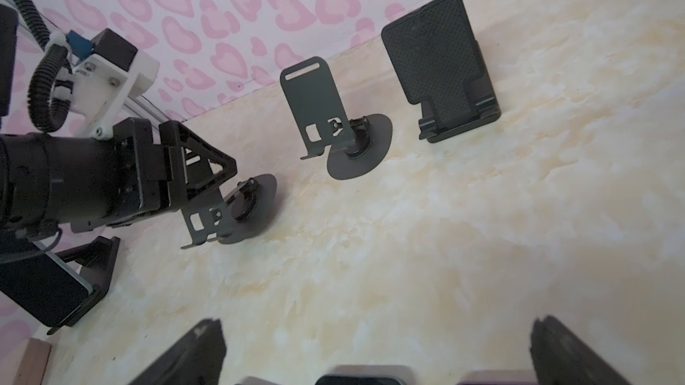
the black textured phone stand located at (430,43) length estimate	10.5 cm
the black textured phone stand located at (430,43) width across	6.8 cm
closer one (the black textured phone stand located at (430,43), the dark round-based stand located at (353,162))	the black textured phone stand
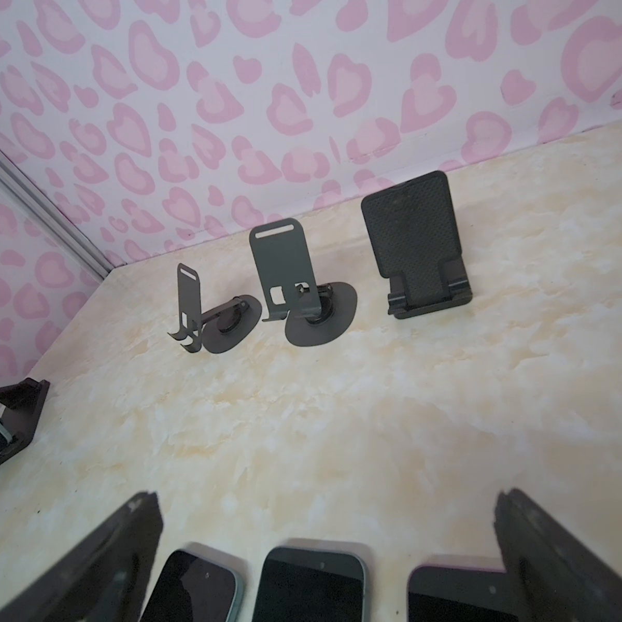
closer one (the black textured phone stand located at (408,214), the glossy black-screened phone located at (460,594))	the glossy black-screened phone
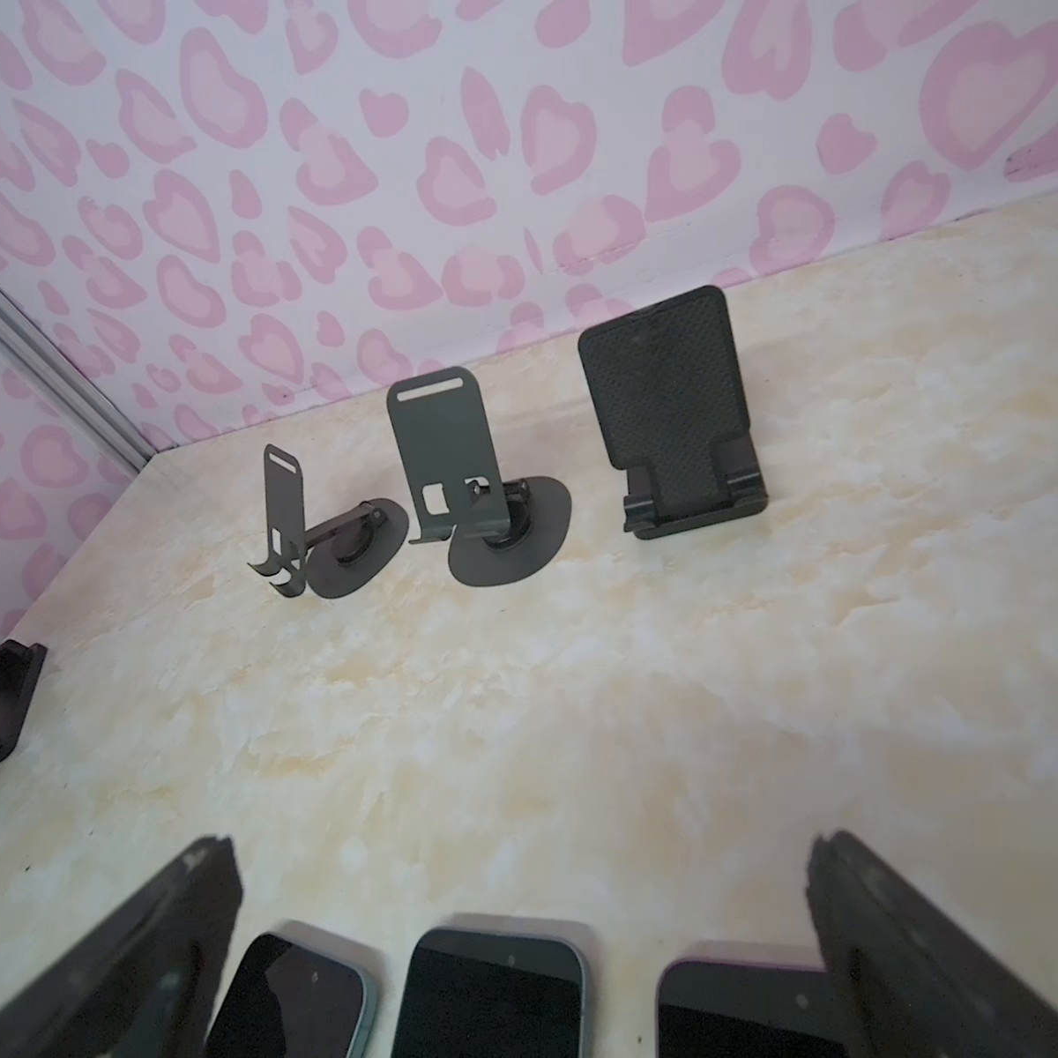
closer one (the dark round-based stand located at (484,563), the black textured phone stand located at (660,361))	the black textured phone stand
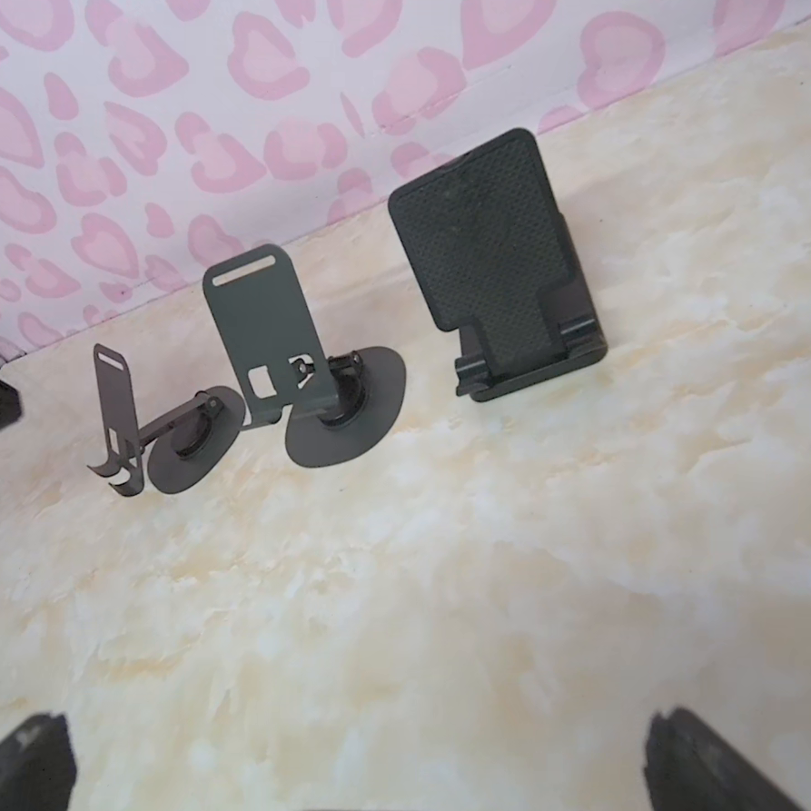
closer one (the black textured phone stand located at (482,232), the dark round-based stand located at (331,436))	the black textured phone stand
